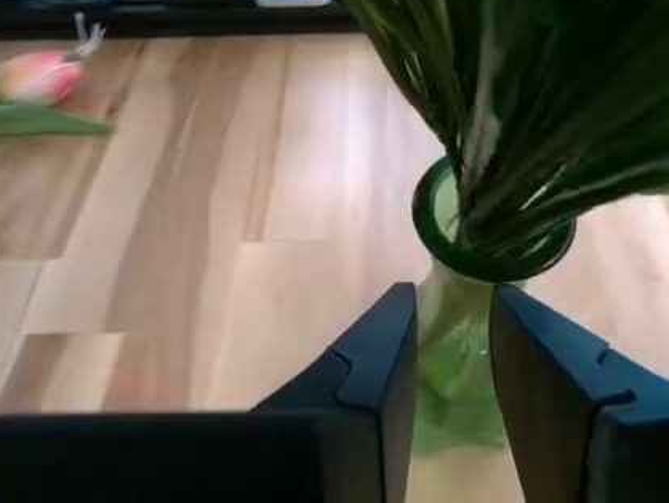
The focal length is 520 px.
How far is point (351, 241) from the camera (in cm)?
25.3
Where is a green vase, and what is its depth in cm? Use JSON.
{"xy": [458, 420], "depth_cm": 19.1}
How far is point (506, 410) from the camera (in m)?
0.091
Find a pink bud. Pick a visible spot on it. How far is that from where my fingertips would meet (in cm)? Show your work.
Where the fingertips would meet: at (460, 304), depth ≈ 10.9 cm
Pink bud: at (36, 77), depth ≈ 28.6 cm
Ahead = object depth - fingertip depth = 28.6 - 10.9 = 17.7 cm
Right of the fingertips ≈ -21.9 cm
Down from the fingertips ≈ -9.5 cm
Straight-line distance = √(ahead² + right² + down²) = √(17.7² + (-21.9)² + (-9.5)²) = 29.7 cm
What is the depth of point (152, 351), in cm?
22.1
